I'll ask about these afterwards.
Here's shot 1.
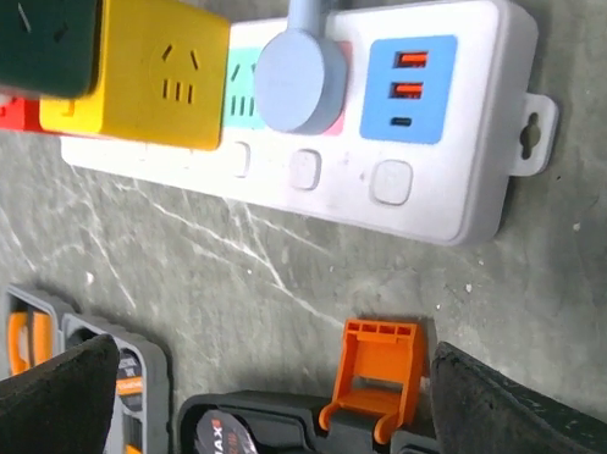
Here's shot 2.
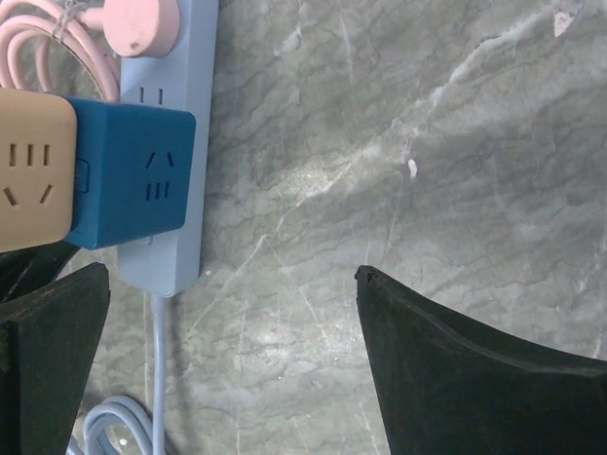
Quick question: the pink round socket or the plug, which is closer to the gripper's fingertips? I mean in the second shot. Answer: The plug
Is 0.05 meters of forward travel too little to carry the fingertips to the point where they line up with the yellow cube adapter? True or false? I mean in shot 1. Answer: True
